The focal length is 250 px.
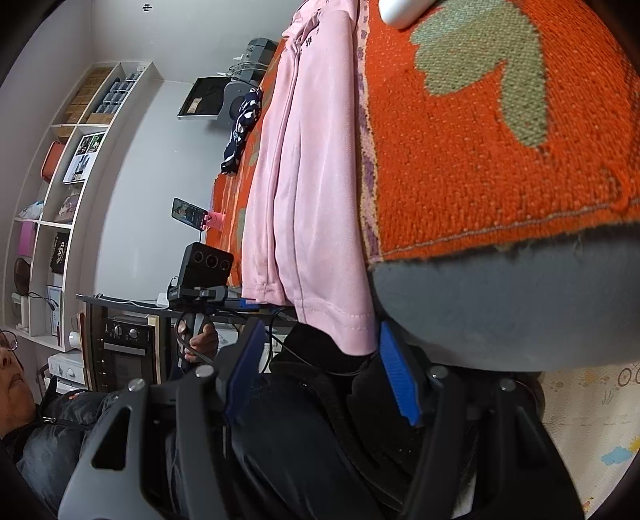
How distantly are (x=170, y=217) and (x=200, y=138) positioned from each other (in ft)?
1.897

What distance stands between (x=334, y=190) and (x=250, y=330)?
3.09 inches

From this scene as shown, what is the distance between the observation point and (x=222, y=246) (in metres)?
0.699

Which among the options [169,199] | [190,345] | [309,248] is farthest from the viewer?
[169,199]

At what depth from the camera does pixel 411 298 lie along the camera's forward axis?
9.4 centimetres

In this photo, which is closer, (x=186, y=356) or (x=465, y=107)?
(x=465, y=107)

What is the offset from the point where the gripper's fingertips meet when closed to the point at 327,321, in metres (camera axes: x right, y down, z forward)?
(0.002, -0.002, 0.006)

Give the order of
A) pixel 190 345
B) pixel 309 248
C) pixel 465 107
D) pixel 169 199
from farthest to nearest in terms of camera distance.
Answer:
pixel 169 199 → pixel 190 345 → pixel 309 248 → pixel 465 107

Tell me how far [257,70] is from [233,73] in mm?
131

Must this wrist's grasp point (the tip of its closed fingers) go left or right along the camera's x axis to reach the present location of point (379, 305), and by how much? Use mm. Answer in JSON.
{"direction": "right", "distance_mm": 27}

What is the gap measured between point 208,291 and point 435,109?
292mm

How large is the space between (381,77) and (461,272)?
104 millimetres

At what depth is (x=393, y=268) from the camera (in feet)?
0.323

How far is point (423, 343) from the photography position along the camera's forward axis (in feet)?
0.316

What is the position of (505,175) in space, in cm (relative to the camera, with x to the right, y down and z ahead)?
(5.1, -2.3, 5.1)

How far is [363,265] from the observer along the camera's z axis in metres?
0.114

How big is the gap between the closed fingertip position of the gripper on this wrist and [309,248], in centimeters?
4.7

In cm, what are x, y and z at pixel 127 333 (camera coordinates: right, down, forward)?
(-79.0, 29.9, 73.6)

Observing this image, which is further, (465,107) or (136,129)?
(136,129)

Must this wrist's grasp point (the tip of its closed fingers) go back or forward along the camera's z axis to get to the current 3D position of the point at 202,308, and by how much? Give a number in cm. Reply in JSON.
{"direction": "forward", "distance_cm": 21.8}

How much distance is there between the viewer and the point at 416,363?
79 mm

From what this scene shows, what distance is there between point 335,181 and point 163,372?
1.085 metres

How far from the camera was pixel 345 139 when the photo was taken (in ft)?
0.377

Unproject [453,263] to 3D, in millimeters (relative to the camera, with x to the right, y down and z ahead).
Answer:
(43, 1, 73)

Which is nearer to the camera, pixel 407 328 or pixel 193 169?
pixel 407 328

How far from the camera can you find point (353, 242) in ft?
0.373

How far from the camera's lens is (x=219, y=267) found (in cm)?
38.3
